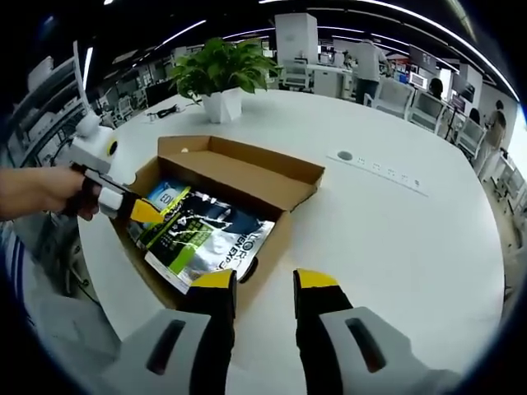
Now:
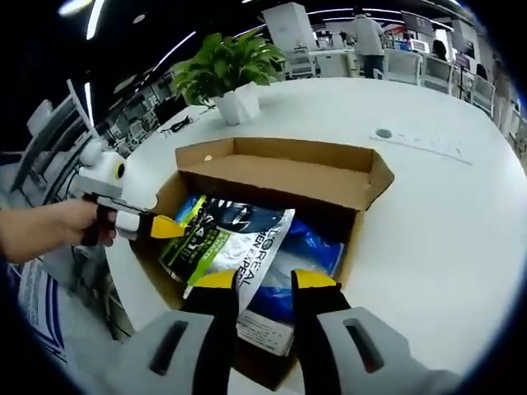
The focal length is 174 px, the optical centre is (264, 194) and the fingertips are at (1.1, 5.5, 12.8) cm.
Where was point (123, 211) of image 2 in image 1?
[108, 188]
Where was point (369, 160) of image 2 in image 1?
[317, 175]
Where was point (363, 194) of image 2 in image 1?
[295, 199]
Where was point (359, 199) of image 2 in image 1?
[289, 202]
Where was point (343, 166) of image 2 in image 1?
[296, 178]
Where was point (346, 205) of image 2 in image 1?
[279, 206]
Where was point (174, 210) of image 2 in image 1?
[147, 189]
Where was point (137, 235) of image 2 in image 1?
[117, 214]
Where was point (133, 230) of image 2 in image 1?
[115, 208]
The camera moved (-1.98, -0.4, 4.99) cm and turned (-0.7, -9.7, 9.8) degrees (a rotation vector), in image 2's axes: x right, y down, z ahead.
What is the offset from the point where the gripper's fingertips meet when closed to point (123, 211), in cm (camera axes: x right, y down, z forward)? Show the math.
Match in image 1: (108, 188)
Lens distortion: too large to triangulate
Estimated depth ≈ 15.8 cm
Right of the camera ≈ -16.9 cm
Down from the camera ≈ 2.1 cm
Offset = (right, down, depth) - fingertips = (-16.9, 2.1, 15.8) - (1.1, 5.5, 12.8) = (-18.0, -3.4, 3.0) cm
Between the fingers? no
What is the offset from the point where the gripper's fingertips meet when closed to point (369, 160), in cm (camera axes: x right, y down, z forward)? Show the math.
Match in image 1: (317, 175)
Lens distortion: too large to triangulate
Estimated depth ≈ 23.2 cm
Right of the camera ≈ 16.4 cm
Down from the camera ≈ -5.4 cm
Offset = (right, down, depth) - fingertips = (16.4, -5.4, 23.2) - (1.1, 5.5, 12.8) = (15.3, -10.9, 10.4) cm
Between the fingers? no
